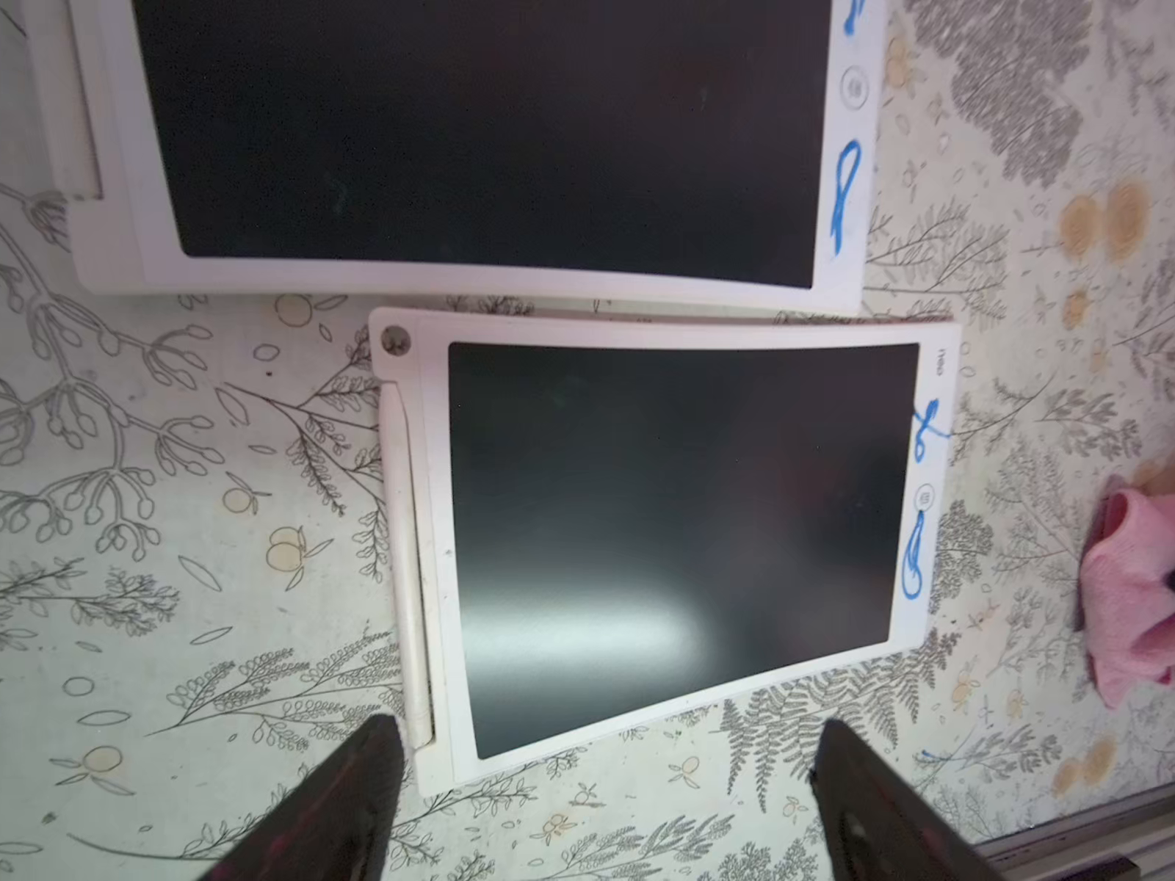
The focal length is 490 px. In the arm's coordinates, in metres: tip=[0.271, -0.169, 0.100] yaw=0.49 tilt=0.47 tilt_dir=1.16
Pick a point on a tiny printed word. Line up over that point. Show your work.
Tiny printed word: pixel (939, 362)
Going straight down, the gripper lands at: (527, 555)
Gap right in the picture ~ 0.195 m
Gap up in the picture ~ 0.064 m
Picture right, in the arm's axes = (cos(yaw), sin(yaw)) = (cos(0.49), sin(0.49)) = (0.882, 0.471)
Picture up, in the arm's axes = (-sin(yaw), cos(yaw)) = (-0.471, 0.882)
Move = gap right * picture right + gap up * picture up = 0.195 * (0.882, 0.471) + 0.064 * (-0.471, 0.882) = (0.142, 0.148) m
Goal = tip + move = (0.271, -0.169) + (0.142, 0.148) = (0.413, -0.021) m
Distance to move = sqrt(0.142**2 + 0.148**2) = 0.205 m
Already lined up (within 0.02 m)? 0.205 >= 0.02, so no
